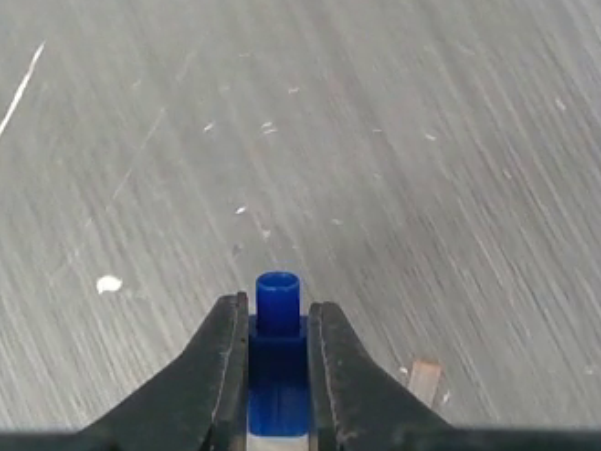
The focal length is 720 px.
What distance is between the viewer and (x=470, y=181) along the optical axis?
27.8 centimetres

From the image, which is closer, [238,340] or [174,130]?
[238,340]

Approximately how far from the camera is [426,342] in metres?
0.271

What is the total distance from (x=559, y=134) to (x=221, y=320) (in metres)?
0.199

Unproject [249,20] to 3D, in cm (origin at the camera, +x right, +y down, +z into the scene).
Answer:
(-2.0, -8.0, 28.1)

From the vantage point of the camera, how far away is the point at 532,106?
28.1 cm

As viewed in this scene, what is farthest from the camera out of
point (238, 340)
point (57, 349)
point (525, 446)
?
point (57, 349)

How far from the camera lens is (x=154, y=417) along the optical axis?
84mm

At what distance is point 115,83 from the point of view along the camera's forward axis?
0.277 metres

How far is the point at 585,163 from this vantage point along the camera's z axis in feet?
0.918

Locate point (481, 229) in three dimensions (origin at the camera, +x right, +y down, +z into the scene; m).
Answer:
(0.069, 0.001, 0.276)

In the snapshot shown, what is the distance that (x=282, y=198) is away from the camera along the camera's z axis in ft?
0.901

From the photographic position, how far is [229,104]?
27.8 cm

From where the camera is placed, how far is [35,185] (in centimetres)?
27.2

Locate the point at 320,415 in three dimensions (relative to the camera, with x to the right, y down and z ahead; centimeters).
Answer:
(0.3, 2.4, 9.0)

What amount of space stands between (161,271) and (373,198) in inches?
3.35

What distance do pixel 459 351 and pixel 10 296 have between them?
0.559 feet

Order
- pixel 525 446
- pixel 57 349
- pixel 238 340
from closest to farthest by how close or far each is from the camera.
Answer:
pixel 525 446 < pixel 238 340 < pixel 57 349

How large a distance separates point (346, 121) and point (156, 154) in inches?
2.92

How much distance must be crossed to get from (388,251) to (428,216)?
21mm

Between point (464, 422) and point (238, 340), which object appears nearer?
point (238, 340)

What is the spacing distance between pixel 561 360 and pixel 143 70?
0.640ft
